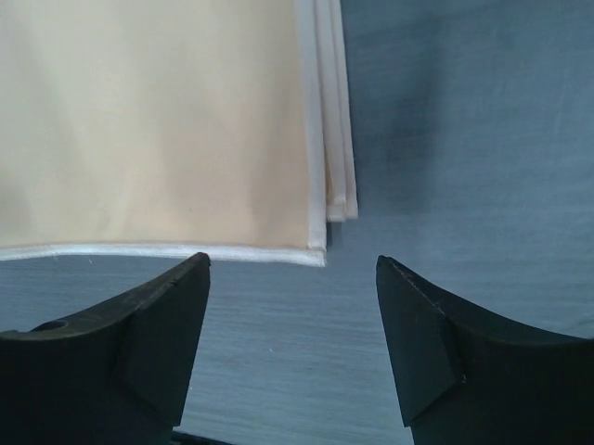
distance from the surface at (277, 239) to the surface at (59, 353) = 5.8 in
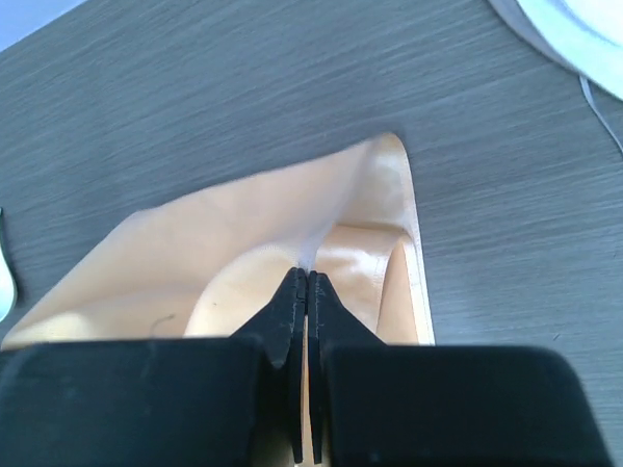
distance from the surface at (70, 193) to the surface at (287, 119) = 10.5 in
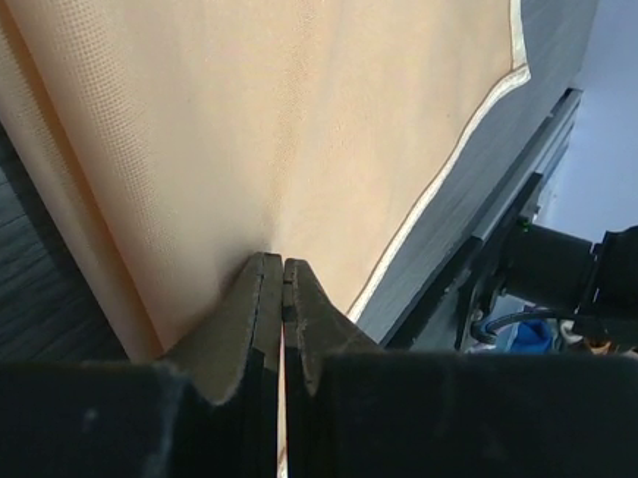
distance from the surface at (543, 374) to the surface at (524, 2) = 13.0 in
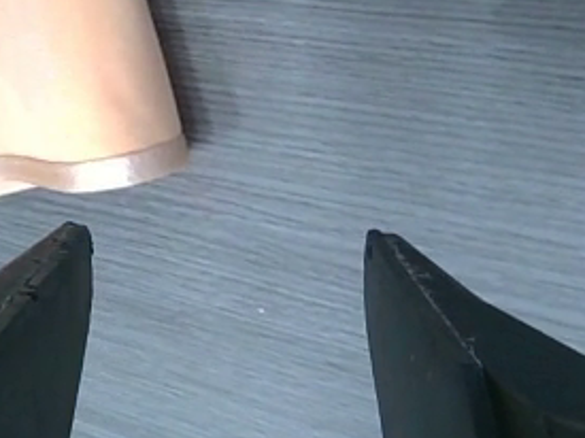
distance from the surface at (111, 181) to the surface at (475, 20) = 4.0 in
